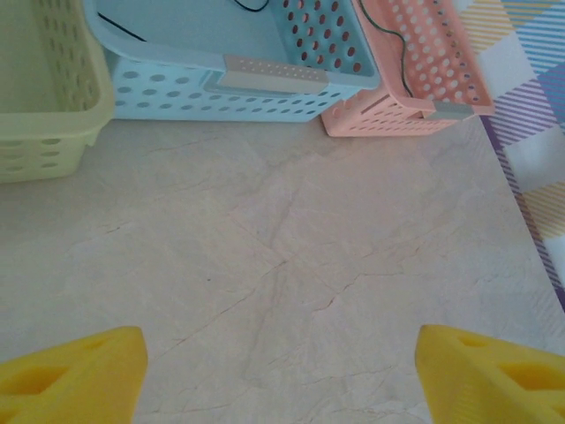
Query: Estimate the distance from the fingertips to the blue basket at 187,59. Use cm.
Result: about 14.5cm
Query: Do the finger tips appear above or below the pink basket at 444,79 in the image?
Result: below
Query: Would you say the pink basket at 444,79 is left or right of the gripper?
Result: right
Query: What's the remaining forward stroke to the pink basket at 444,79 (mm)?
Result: about 389mm
